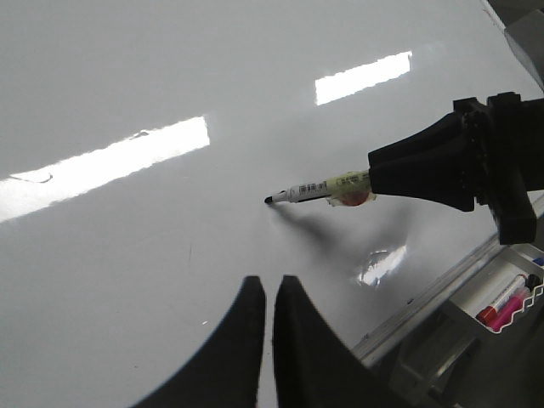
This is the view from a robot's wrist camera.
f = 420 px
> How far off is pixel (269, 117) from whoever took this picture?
Pixel (269, 117) sits about 40.1 cm away.
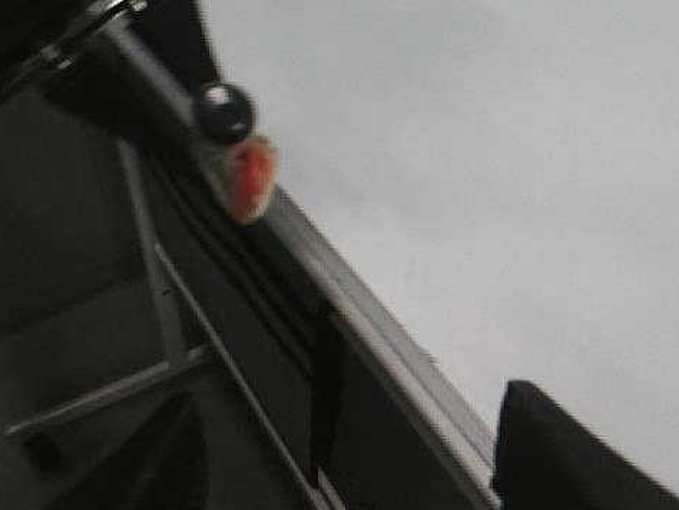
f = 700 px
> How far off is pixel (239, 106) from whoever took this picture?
Pixel (239, 106) sits about 17.6 cm away.
